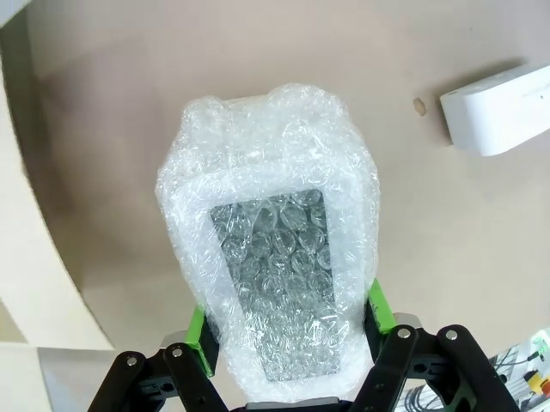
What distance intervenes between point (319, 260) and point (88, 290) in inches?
12.48

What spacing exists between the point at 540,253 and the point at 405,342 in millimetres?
339

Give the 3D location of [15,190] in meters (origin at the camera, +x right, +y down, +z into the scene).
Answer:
(-0.171, -0.013, 0.155)

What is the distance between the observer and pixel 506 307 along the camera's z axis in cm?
30.3

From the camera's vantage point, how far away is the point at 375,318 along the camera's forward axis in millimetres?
113

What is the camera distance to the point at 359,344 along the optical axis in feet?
0.436

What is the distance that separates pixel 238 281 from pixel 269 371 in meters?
0.057

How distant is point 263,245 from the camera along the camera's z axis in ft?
0.352

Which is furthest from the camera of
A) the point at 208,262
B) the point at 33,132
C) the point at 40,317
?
the point at 33,132

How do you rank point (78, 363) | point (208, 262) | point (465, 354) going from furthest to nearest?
point (78, 363) → point (208, 262) → point (465, 354)

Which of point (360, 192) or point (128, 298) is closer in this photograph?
point (360, 192)

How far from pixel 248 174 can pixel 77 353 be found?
43.3cm

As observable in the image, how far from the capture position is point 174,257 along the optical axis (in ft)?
0.951

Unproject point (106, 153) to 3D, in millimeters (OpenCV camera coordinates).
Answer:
(-155, -52, 258)

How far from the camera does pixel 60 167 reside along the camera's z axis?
0.263 metres

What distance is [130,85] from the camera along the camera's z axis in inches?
9.34

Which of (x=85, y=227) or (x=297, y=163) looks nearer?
(x=297, y=163)

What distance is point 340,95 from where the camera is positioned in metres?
0.237

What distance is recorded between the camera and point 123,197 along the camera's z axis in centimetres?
27.2

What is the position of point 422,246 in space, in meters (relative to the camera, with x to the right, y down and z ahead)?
(0.144, 0.036, 0.278)

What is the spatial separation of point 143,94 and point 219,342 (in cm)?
21.3

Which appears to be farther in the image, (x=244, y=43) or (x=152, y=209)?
(x=152, y=209)

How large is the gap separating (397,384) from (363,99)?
21.8 centimetres
